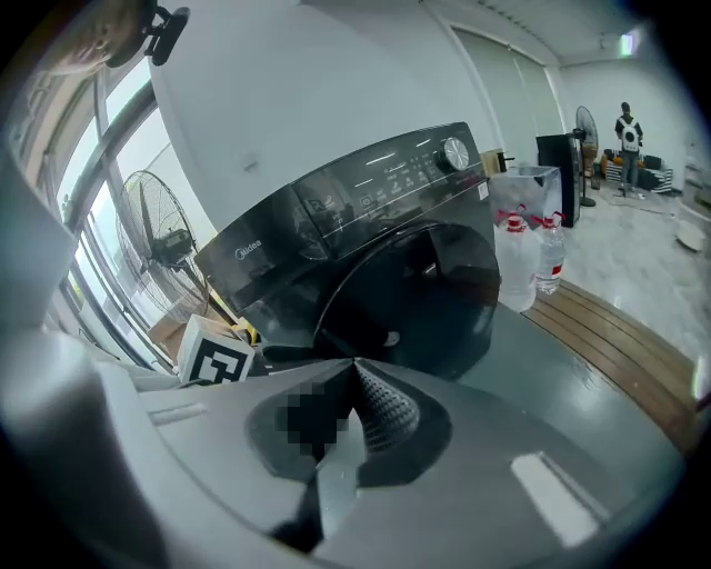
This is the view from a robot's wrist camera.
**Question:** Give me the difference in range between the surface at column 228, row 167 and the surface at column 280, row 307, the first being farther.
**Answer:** About 440 millimetres.

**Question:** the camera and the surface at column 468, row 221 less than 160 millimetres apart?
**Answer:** no

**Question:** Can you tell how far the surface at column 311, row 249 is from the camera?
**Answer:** Close to 237 millimetres.

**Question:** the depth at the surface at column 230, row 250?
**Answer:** 212 millimetres from the camera.

